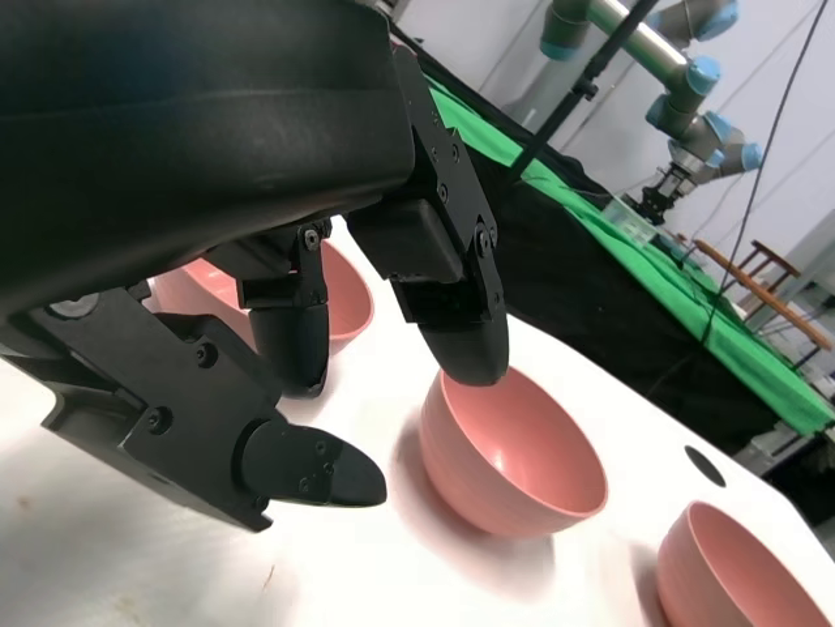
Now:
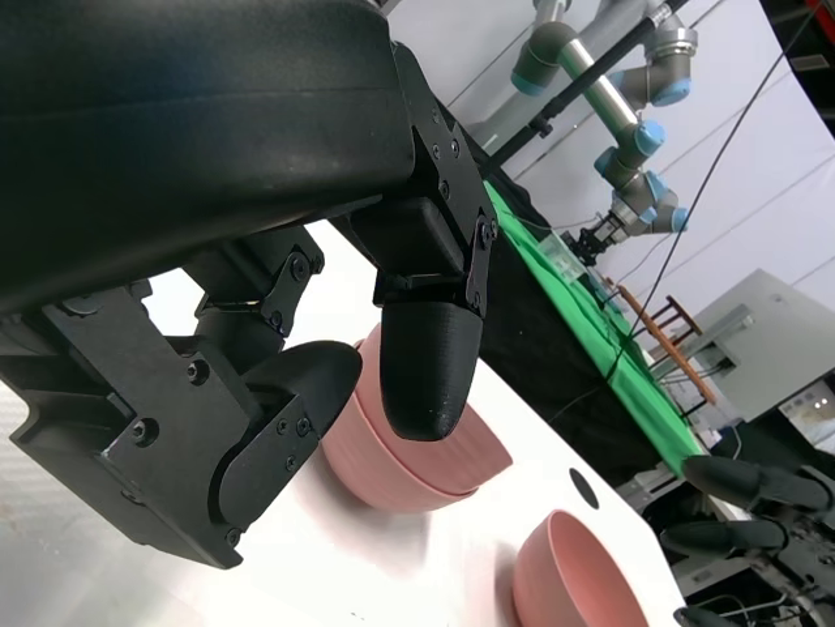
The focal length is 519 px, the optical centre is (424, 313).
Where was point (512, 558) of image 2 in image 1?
[651, 559]
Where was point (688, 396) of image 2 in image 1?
[792, 345]
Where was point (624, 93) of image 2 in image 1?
[665, 34]
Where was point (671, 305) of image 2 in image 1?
[758, 250]
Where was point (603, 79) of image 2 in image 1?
[642, 25]
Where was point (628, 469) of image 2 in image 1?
[742, 434]
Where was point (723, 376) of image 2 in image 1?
[830, 317]
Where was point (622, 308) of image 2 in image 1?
[701, 263]
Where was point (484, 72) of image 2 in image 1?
[511, 48]
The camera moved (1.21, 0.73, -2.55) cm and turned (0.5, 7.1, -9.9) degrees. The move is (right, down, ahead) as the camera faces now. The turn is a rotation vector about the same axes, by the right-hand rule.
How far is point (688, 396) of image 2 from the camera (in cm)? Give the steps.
In image 1: (792, 345)
Lens distortion: small
Corrected for the turn = (792, 345) rotated by (-0.5, -7.1, 9.9) degrees = (693, 400)
Disparity in x = 693 - 688 = 5 px, too small to triangulate
Estimated depth ≈ 138.9 cm
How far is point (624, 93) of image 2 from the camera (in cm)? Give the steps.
In image 1: (665, 34)
Lens distortion: small
Corrected for the turn = (665, 34) rotated by (-0.5, -7.1, 9.9) degrees = (631, 92)
Disparity in x = 631 - 624 = 7 px, too small to triangulate
Estimated depth ≈ 166.3 cm
